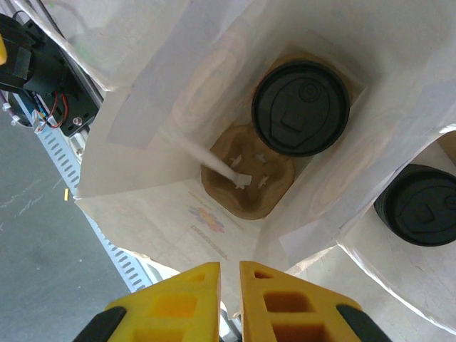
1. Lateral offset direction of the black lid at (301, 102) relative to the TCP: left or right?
Right!
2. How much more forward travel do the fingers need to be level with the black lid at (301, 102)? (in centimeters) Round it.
About 18 cm, forward only.
